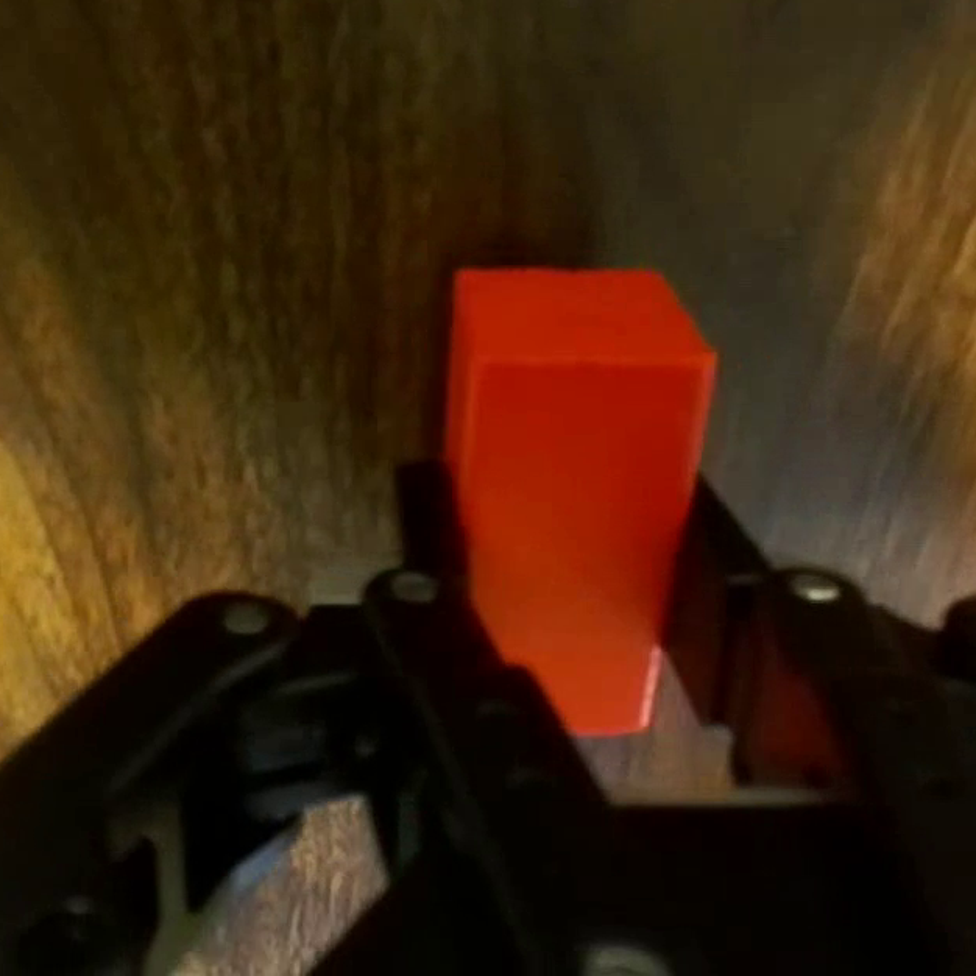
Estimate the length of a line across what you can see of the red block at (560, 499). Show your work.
Physical size ~ 3.1 cm
Endpoints: (449, 493), (689, 508)
Size in pixels = sqrt((689 - 449)**2 + (508 - 493)**2) = 240 px
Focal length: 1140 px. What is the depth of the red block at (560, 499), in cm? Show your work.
Depth = focal length * physical size / size in pixels = 1140 * 3.1 / 240 = 14.7 cm
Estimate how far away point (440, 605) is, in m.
0.123
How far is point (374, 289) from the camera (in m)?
0.164
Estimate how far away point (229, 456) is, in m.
0.174
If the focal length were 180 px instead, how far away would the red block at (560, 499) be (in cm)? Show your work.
Depth = focal length * physical size / size in pixels = 180 * 3.1 / 240 = 2.3 cm
